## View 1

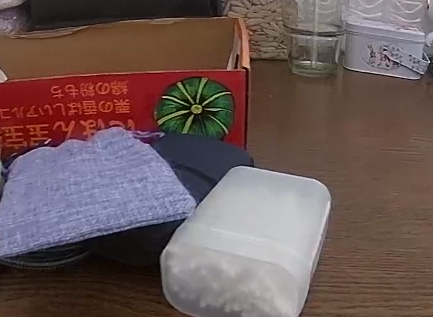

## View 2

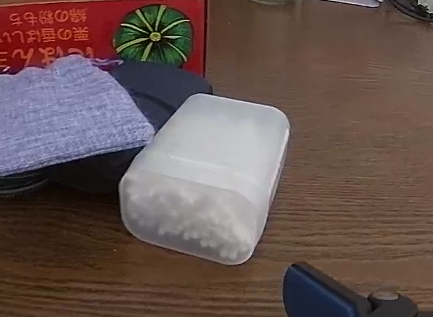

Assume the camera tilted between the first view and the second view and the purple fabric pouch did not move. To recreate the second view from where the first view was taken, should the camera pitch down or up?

Down

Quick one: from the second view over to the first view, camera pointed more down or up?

Up

